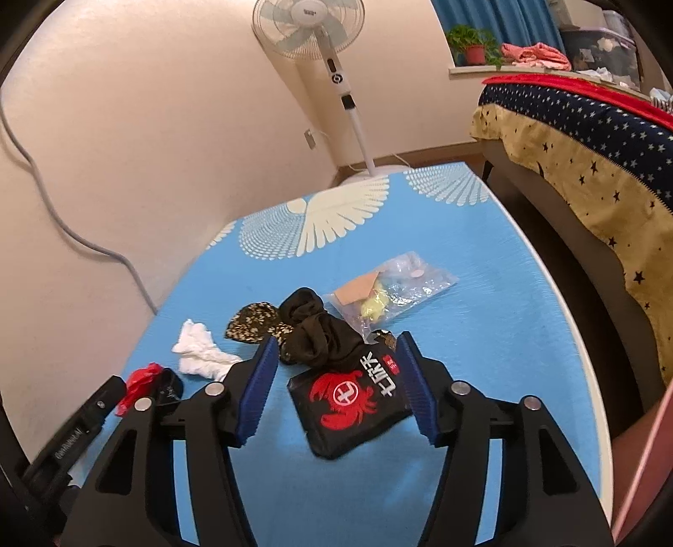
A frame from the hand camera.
Can you tell how much farther the camera is from the point at (273, 298) than from the point at (431, 366)?
A. 180 mm
B. 112 mm
A
Distance from camera: which is greater, the point at (425, 162) or the point at (382, 311)?
A. the point at (382, 311)
B. the point at (425, 162)
B
Compute the depth of the point at (475, 256) in camera coordinates.
A. 202 mm
B. 764 mm
C. 104 mm
D. 393 mm
A
110 mm: is the point at (298, 354) farther than that from the camera?
A. Yes
B. No
A
Give the depth of the point at (449, 413) relative to the camera.
A. 40 mm
B. 65 mm
C. 107 mm
D. 177 mm
B
Could you work out the distance between the point at (273, 298) and the point at (431, 366)?
A. 536 mm
B. 207 mm
C. 333 mm
B
Measure how far the point at (475, 256) and the point at (449, 413) are from each other.
A. 172 mm
B. 96 mm
A
